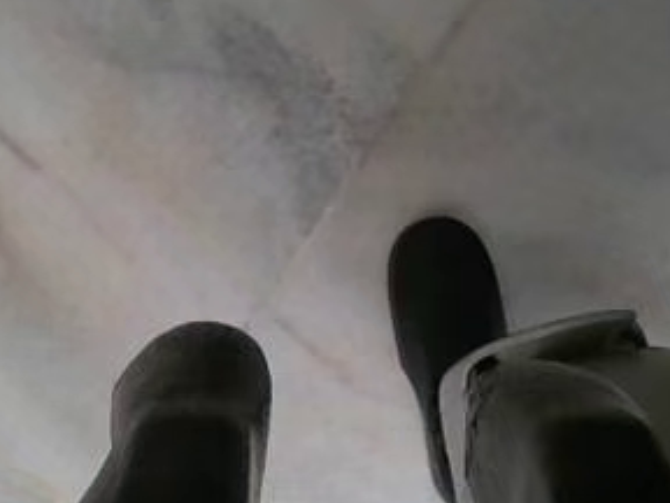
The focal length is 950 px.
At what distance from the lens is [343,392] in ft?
2.10

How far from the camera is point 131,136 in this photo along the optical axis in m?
0.63

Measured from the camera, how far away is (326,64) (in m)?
0.63

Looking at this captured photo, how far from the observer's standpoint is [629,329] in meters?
0.27

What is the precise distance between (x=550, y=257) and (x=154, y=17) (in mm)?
305

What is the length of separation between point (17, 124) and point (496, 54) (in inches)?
12.66

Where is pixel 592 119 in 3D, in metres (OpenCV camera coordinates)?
(0.166, -0.085, 0.628)

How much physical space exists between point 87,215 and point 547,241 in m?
0.31

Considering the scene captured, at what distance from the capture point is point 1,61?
0.63 metres

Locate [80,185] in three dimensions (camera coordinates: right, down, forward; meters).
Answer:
(-0.172, -0.045, 0.635)

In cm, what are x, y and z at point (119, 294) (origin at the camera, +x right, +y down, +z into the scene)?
(-14.6, 2.9, 63.9)

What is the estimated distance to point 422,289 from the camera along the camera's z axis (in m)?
0.62

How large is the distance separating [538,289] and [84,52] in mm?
340

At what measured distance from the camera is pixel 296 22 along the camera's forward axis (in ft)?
2.05

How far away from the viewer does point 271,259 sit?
0.64 meters

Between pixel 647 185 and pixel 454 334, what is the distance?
6.31 inches

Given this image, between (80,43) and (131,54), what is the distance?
0.116 ft

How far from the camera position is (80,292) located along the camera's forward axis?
64.0cm
